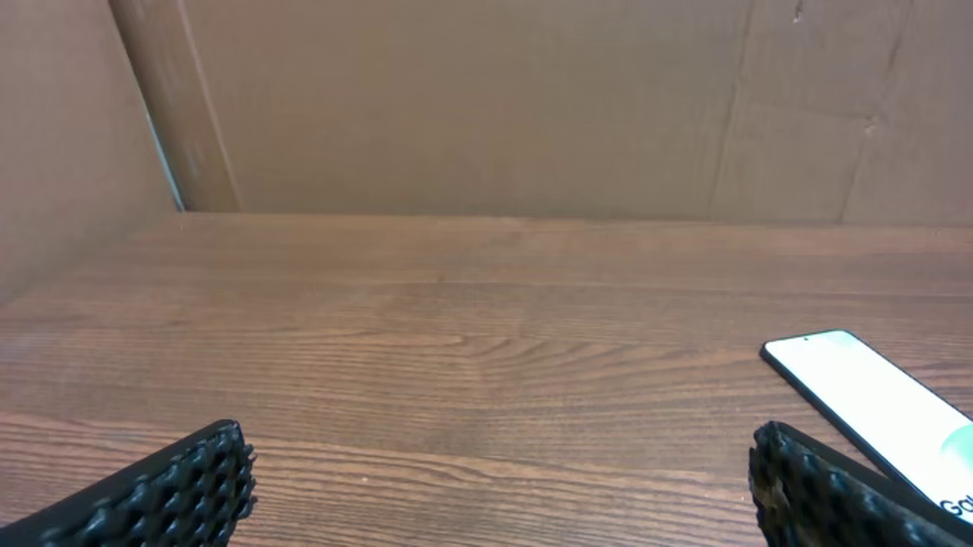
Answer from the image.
### How long is a straight line from the fingertips to the phone @ <903, 426> (inches)?
13.1

